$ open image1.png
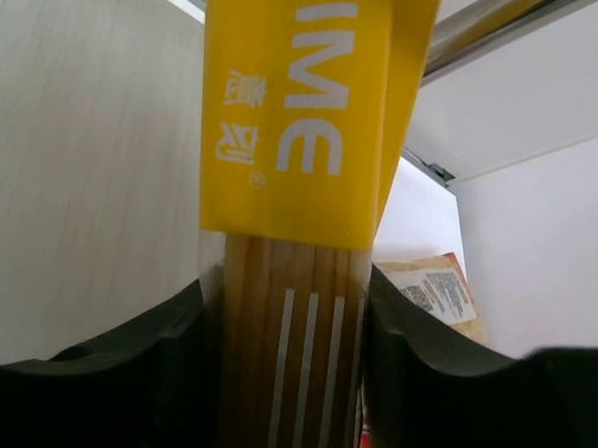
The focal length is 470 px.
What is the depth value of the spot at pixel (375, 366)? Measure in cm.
9.2 cm.
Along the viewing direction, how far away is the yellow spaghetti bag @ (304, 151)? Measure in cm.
10.1 cm.
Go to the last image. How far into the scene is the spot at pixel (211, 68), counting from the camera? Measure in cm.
10.7 cm.
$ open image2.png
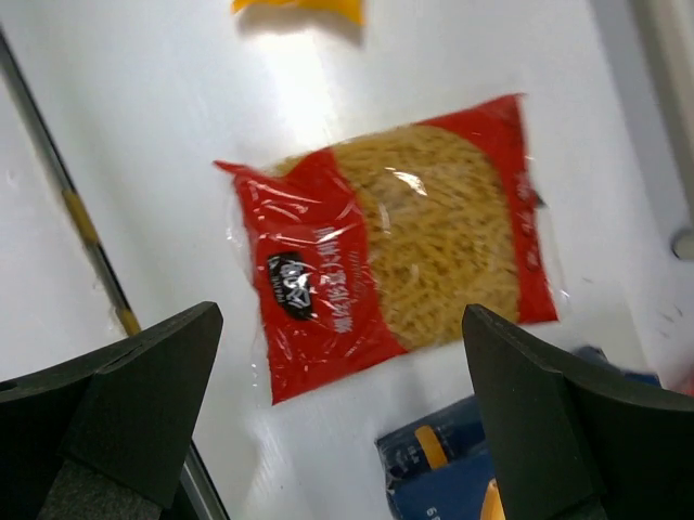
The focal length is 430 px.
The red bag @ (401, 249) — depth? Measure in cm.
28.1 cm.
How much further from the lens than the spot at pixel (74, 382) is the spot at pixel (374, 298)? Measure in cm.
20.3 cm.
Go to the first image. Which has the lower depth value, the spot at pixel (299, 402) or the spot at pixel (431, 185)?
The spot at pixel (299, 402).
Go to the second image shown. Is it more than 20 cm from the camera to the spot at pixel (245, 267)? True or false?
True.
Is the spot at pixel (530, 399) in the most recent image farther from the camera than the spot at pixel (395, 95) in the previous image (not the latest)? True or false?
False.
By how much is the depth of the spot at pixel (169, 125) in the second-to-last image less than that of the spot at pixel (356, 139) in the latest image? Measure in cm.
8.7 cm.
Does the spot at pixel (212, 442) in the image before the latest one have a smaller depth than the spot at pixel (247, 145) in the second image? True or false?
True.
